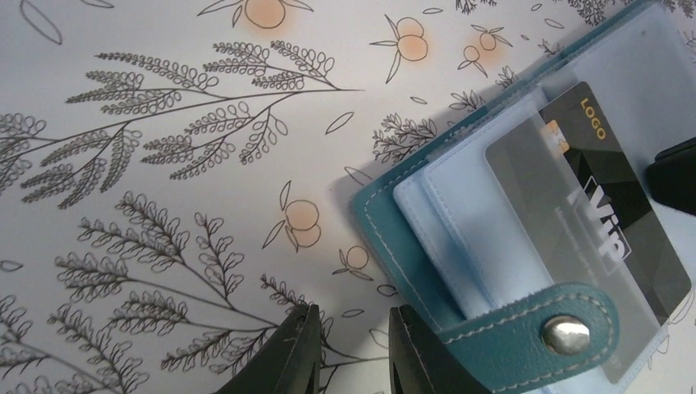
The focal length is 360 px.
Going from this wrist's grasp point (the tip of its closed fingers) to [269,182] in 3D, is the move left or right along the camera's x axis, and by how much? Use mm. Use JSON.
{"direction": "left", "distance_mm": 24}

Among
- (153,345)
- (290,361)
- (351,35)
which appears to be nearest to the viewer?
(290,361)

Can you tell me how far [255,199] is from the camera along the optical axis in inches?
3.85

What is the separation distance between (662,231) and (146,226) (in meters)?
0.166

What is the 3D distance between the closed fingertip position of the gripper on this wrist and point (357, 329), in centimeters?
0.9

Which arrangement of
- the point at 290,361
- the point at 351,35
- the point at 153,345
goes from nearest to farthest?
the point at 290,361 < the point at 153,345 < the point at 351,35

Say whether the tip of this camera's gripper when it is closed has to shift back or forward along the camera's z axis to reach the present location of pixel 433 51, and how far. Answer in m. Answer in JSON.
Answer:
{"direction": "forward", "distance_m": 0.023}

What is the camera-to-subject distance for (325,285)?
3.98 inches

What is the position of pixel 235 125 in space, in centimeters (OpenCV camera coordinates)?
(-3.1, -1.9, 9.8)

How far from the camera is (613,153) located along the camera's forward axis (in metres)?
0.120

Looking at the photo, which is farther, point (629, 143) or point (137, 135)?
point (629, 143)

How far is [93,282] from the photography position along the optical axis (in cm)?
8.5

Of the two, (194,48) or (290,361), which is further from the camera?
(194,48)

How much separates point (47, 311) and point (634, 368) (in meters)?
0.170

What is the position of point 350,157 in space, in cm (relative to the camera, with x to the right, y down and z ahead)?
(0.0, -1.2, 10.7)

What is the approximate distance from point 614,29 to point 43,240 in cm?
20.0

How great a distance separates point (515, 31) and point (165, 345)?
0.151 metres

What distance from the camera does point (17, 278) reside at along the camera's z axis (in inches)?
3.19

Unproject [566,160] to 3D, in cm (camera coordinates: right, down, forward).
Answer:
(6.9, -1.1, 11.3)

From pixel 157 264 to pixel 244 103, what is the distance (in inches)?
1.90

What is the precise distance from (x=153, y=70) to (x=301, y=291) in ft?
0.235

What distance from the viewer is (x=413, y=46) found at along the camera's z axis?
11.6 centimetres

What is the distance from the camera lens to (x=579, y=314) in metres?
0.067

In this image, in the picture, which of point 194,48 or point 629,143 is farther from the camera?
point 629,143

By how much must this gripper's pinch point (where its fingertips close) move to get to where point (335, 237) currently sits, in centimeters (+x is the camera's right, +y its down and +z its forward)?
(-0.6, -2.2, 0.8)

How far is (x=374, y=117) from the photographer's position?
11.0 centimetres

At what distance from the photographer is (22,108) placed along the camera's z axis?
84 millimetres
